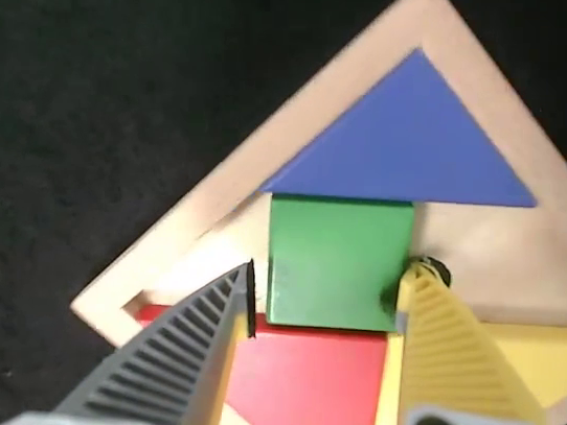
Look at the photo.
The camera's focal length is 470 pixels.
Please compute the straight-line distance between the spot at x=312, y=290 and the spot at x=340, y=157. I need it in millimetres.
That's roughly 38 millimetres.
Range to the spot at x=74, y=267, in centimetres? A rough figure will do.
The camera is 13 centimetres from the spot at x=74, y=267.
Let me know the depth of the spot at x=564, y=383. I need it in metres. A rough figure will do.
Maybe 0.14 metres.
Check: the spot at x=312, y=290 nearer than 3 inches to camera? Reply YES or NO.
NO
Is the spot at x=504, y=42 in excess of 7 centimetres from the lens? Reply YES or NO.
YES
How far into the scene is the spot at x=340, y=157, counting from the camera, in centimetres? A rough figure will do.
It's roughly 11 centimetres from the lens.
